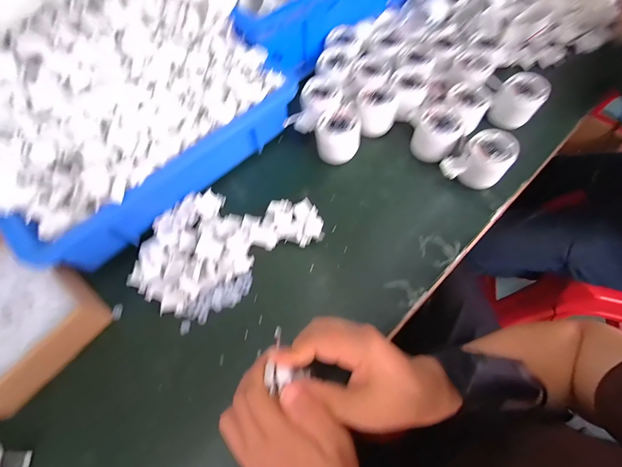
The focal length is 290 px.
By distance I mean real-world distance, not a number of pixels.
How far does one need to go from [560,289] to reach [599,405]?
57.6cm

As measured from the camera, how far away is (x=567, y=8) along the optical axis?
0.55m

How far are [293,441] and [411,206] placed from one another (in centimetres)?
30.2

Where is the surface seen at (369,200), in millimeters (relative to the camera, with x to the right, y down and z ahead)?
(81, -46, 407)

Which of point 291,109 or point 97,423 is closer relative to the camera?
point 97,423

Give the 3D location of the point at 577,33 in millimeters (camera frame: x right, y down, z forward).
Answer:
(478, -358, 526)

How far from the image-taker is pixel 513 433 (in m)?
0.30

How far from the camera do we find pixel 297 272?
372mm

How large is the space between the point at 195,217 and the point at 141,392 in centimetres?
21.4

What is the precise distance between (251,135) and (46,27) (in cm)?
24.5

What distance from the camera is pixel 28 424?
29.1 centimetres

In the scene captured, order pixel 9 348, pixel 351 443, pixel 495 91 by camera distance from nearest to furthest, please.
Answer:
pixel 351 443
pixel 9 348
pixel 495 91

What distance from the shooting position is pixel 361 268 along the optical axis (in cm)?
37.1

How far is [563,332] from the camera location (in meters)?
0.30

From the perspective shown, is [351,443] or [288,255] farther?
[288,255]

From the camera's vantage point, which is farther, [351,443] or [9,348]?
[9,348]

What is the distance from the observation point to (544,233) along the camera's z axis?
64.4 centimetres

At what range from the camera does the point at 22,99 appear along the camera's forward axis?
319 millimetres

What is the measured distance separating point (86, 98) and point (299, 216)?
10.98 inches

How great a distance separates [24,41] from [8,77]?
43 millimetres

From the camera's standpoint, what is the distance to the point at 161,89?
0.40m

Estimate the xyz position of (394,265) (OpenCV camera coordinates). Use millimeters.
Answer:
(104, 40, 369)

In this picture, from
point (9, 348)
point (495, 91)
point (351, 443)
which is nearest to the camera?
point (351, 443)
